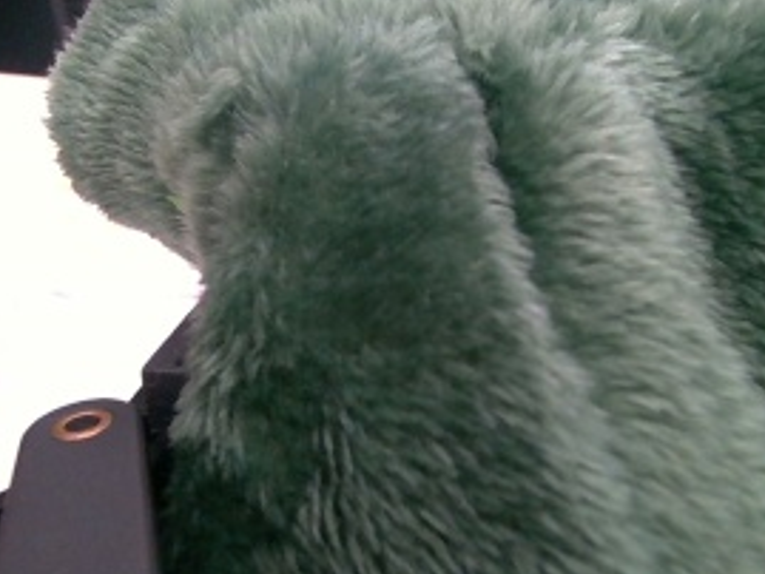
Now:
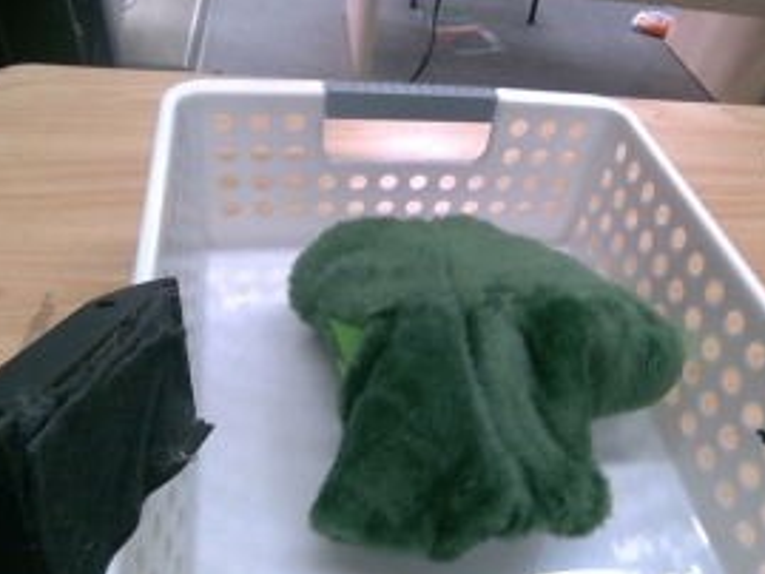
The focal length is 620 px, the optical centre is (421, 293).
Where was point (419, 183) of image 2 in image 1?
hidden
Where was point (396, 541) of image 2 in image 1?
out of view
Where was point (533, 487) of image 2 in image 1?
out of view
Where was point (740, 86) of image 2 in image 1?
hidden
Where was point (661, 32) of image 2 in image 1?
hidden
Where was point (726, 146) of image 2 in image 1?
hidden
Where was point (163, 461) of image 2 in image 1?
on the gripper
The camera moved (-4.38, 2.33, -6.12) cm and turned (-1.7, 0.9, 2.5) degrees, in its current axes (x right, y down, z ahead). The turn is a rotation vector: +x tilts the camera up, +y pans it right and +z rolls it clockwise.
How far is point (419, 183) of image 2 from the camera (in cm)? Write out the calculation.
Same point in image 1: hidden, so can't triangulate
Estimated depth ≈ 30.3 cm
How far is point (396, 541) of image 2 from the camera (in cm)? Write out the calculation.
Same point in image 1: out of view, so can't triangulate
Estimated depth ≈ 19.3 cm
